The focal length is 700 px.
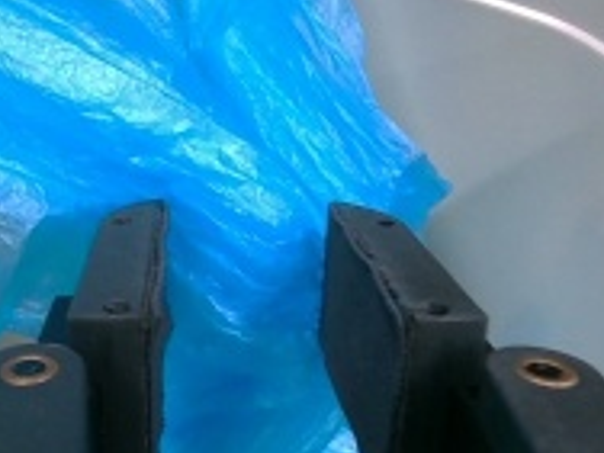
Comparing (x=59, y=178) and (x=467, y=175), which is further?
(x=467, y=175)

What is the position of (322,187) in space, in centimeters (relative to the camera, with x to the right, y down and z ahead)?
(0.3, -0.7, 13.5)

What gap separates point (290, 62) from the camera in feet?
0.47

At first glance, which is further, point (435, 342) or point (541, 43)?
point (541, 43)

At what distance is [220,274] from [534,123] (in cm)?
12.1

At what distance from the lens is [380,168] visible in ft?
0.50

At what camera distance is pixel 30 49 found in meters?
0.11

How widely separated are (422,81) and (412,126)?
0.02m

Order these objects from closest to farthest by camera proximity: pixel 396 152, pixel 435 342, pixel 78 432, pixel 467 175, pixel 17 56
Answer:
1. pixel 78 432
2. pixel 435 342
3. pixel 17 56
4. pixel 396 152
5. pixel 467 175

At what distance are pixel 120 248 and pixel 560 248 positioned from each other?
0.15 meters

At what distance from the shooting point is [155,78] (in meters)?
0.12

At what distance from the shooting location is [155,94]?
0.393 ft

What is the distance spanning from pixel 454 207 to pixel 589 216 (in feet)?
0.17

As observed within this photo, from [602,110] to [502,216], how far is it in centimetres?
4.6

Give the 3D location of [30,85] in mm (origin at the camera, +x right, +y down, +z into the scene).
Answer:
(-43, -23, 106)

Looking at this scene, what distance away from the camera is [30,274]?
10.4 cm

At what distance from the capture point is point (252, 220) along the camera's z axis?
0.12 meters

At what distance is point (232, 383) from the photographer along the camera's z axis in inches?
5.14

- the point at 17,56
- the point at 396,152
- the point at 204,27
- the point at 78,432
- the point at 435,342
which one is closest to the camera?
the point at 78,432

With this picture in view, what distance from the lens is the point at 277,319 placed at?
0.13 metres

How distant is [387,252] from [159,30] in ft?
0.20

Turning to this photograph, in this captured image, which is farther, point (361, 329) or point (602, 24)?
point (602, 24)

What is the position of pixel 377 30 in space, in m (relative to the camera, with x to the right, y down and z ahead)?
(0.020, -0.054, 0.198)
